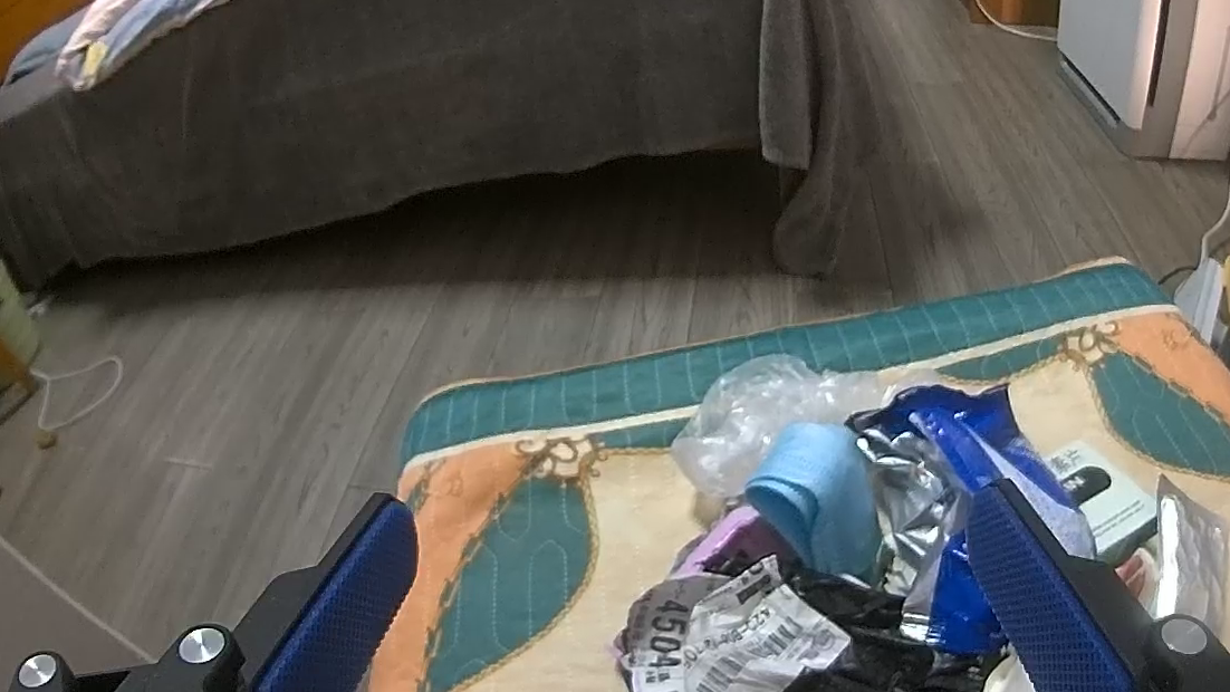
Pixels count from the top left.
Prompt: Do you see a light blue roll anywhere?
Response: Yes.

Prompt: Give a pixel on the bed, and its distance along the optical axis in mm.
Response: column 426, row 13, 735 mm

